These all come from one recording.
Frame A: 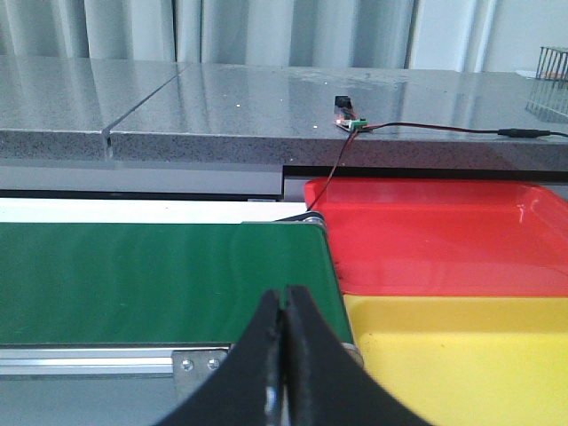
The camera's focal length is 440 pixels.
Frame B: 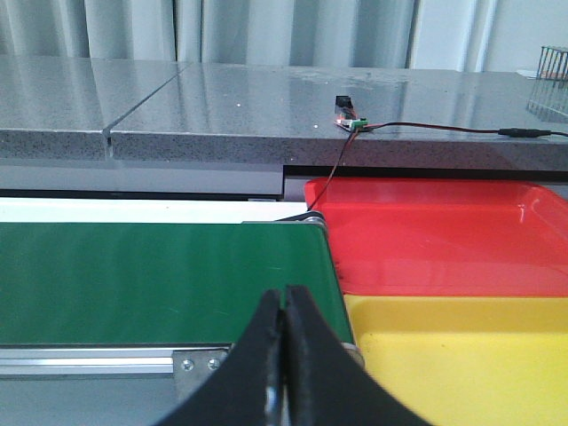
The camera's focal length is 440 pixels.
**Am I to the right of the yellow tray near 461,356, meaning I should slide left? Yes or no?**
no

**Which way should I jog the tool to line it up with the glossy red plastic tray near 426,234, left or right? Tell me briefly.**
From what I can see, right.

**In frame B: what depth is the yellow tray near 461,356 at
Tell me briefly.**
Roughly 35 centimeters.

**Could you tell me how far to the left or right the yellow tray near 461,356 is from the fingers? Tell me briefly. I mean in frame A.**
14 centimeters right.

